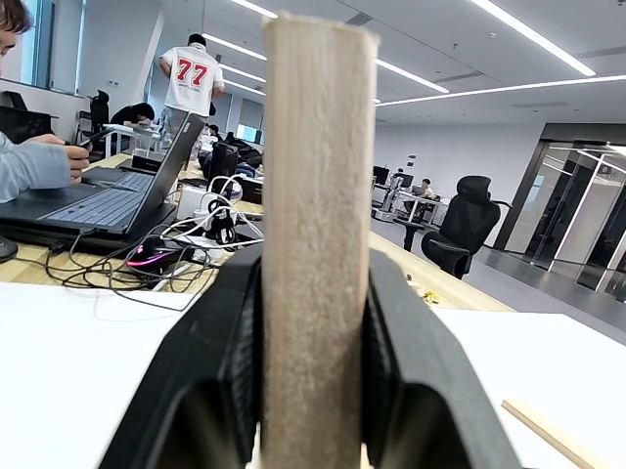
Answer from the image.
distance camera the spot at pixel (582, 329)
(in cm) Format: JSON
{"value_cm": 74.3}
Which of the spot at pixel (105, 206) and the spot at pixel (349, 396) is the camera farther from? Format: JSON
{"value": "spot at pixel (105, 206)"}
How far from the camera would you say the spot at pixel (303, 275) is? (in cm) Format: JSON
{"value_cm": 6.3}
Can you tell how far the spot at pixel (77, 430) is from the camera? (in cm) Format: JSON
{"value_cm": 21.3}
